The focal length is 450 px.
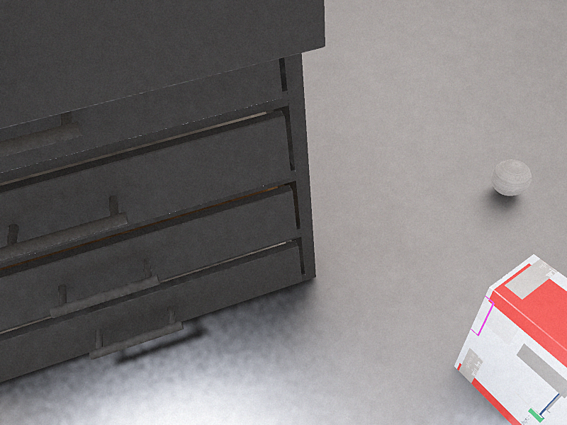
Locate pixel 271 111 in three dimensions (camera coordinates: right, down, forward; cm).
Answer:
(-1.2, -10.1, 45.4)

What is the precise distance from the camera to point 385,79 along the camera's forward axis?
0.976 m

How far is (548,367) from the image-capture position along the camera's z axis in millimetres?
399

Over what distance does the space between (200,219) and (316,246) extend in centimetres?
25.2

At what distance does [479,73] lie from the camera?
3.150 feet

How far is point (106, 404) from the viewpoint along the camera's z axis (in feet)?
1.809

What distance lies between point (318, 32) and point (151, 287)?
39.0 cm

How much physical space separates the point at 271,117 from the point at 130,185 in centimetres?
14.6

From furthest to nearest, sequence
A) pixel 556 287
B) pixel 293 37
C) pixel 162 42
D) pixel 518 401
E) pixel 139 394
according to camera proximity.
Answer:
pixel 139 394 → pixel 518 401 → pixel 556 287 → pixel 293 37 → pixel 162 42

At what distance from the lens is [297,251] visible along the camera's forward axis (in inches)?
22.57

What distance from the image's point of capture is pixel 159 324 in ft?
1.926

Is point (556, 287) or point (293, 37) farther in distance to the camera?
point (556, 287)

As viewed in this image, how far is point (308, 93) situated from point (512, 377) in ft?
2.257

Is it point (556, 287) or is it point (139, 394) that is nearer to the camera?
point (556, 287)

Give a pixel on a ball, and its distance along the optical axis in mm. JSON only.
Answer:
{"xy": [511, 177], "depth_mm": 682}

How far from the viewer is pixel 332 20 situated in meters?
1.185

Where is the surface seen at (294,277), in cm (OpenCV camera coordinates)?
(1.5, 8.8, 61.1)

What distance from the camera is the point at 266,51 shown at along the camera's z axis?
254 millimetres
